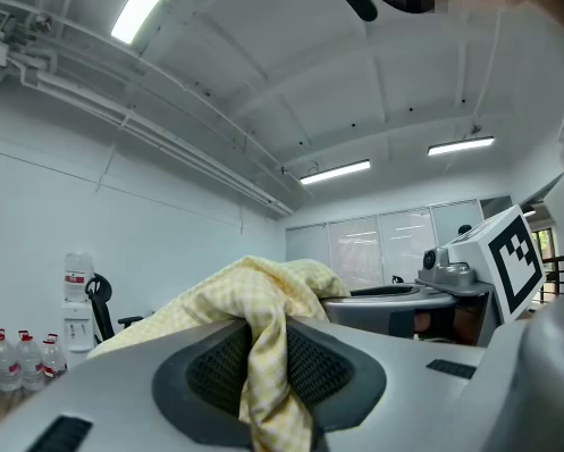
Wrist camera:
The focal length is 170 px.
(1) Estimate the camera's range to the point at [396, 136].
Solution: 2.82 metres.
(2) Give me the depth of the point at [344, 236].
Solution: 3.55 metres.
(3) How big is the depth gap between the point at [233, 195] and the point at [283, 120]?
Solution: 0.47 metres.
